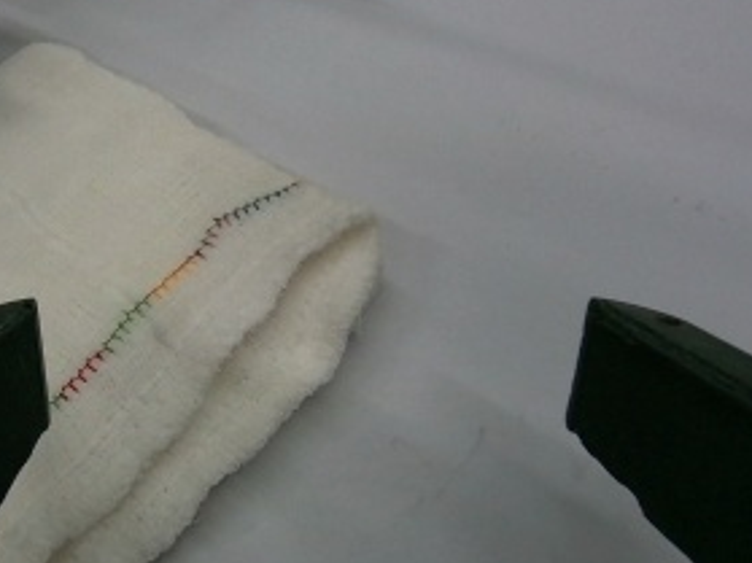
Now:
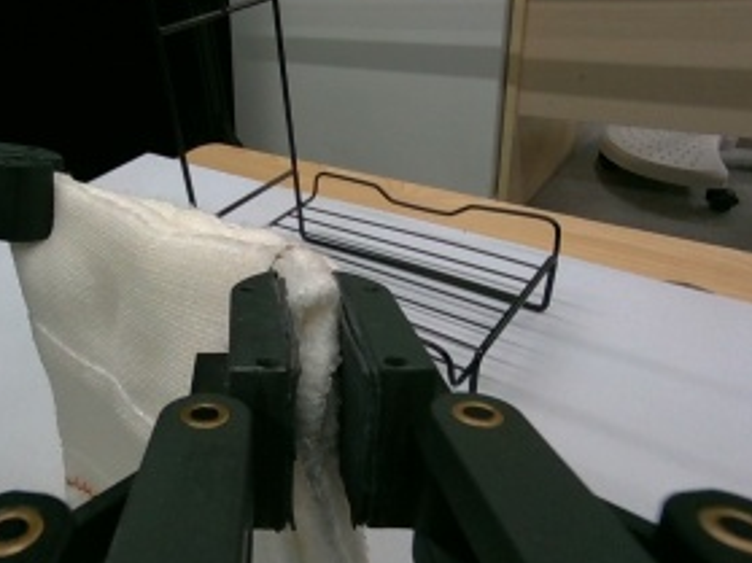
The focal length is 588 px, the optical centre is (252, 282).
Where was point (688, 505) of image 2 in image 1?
on the gripper
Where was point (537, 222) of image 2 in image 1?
out of view
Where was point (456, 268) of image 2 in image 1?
out of view
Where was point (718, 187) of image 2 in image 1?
out of view
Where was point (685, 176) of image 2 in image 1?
out of view
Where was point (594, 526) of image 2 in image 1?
on the gripper
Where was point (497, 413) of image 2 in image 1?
on the gripper
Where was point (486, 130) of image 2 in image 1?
out of view
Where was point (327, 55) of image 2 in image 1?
out of view
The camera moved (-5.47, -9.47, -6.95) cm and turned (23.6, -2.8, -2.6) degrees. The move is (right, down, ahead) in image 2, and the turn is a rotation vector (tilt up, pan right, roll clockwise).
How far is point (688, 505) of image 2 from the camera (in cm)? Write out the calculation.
In image 1: it moves with the camera, so can't triangulate
Estimated depth ≈ 5.5 cm
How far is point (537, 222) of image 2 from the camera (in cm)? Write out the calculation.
In image 1: out of view, so can't triangulate
Estimated depth ≈ 49.9 cm
